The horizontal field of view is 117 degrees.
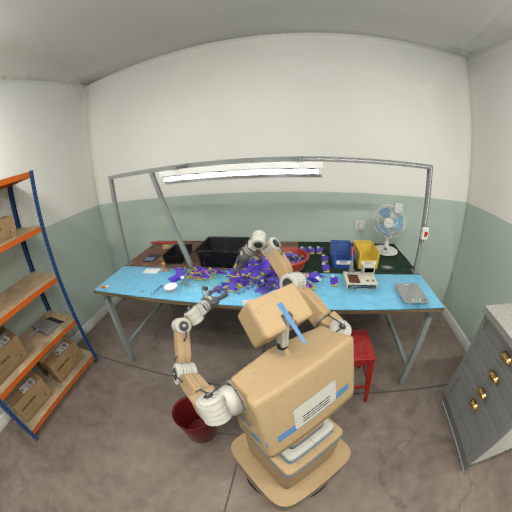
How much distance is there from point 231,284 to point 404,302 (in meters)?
1.034

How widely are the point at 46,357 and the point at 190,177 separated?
6.112ft

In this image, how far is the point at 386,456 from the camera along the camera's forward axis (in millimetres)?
1017

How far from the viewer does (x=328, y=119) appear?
1737mm

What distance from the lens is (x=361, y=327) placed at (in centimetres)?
216.7

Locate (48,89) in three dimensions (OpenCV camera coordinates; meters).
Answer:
(-1.935, -1.553, 1.391)

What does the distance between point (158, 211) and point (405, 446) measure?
280.0 cm

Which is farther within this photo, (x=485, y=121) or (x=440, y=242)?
(x=440, y=242)

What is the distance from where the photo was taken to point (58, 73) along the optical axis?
1.306 m

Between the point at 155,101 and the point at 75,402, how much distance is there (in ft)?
8.786

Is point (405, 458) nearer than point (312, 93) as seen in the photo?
Yes

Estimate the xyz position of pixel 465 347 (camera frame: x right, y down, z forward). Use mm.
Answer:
(1907, 833, 1615)

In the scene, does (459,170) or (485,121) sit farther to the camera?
(459,170)

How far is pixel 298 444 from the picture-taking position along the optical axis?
0.774 meters

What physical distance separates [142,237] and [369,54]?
2776mm

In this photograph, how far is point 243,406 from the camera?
0.660 meters

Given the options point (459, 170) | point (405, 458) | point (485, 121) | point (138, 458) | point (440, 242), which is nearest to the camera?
point (405, 458)

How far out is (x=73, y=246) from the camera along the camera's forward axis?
2.069 m

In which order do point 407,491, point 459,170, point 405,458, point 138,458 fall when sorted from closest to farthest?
point 407,491, point 405,458, point 138,458, point 459,170

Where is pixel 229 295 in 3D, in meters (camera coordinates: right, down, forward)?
(-0.155, 0.231, 1.450)

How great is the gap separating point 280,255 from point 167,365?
4.784 feet

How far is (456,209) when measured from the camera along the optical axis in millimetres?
1786

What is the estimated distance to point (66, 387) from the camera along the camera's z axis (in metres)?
1.419
